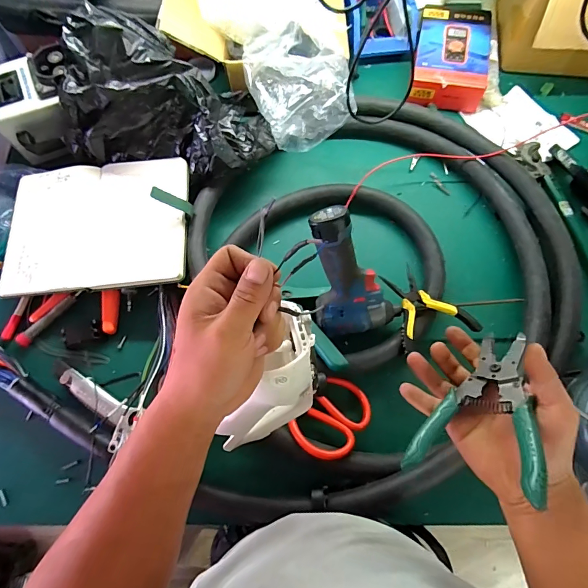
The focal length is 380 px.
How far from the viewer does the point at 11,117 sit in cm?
58.9

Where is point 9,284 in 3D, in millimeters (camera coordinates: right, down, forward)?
(-426, -14, 564)

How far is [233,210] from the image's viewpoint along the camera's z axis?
0.664 metres

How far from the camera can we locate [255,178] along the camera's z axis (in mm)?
660

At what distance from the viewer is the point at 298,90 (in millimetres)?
556

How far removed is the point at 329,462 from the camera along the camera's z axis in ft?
1.650

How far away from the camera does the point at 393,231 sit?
0.640 meters

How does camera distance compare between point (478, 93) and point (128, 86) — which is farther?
point (478, 93)

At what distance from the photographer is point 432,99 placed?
0.704 m

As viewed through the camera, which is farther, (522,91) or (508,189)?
(522,91)

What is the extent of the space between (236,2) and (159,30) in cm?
12.8

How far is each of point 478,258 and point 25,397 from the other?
28.23 inches

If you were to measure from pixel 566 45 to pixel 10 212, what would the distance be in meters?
0.956

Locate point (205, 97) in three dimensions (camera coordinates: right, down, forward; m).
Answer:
(-0.133, -0.297, 0.567)

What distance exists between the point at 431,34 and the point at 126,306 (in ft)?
2.416

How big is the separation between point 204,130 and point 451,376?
477 mm

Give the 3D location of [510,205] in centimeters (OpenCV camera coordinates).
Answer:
(34.8, -14.3, 60.5)

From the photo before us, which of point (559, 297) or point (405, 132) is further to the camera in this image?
point (405, 132)

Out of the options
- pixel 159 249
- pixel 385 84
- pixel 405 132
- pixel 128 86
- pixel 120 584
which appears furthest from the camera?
pixel 385 84

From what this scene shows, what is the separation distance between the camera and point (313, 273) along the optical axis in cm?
64.9

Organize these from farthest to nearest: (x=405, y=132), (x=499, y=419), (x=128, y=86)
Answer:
1. (x=405, y=132)
2. (x=128, y=86)
3. (x=499, y=419)

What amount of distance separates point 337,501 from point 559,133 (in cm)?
72.3

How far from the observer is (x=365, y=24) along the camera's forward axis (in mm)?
718
